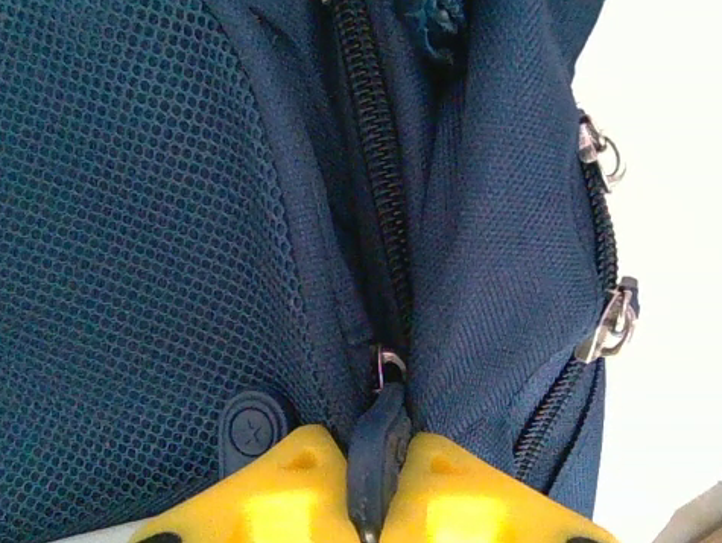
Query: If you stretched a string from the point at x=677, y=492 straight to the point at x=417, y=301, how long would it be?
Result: 24.6 centimeters
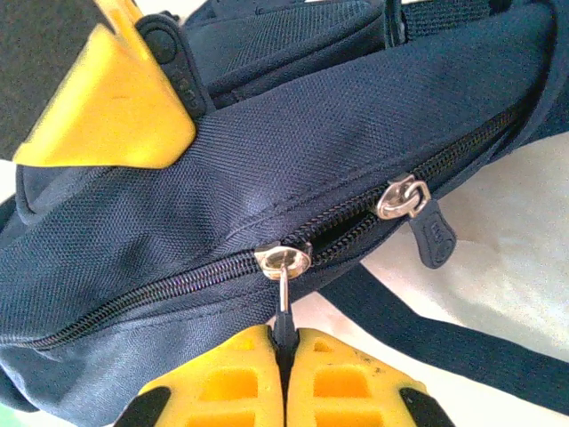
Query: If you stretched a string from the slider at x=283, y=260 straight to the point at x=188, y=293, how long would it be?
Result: 3.1 centimeters
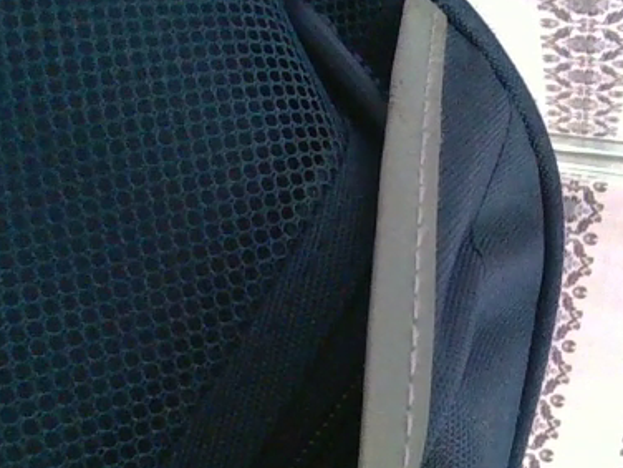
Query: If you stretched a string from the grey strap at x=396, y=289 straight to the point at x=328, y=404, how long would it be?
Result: 2.4 centimeters
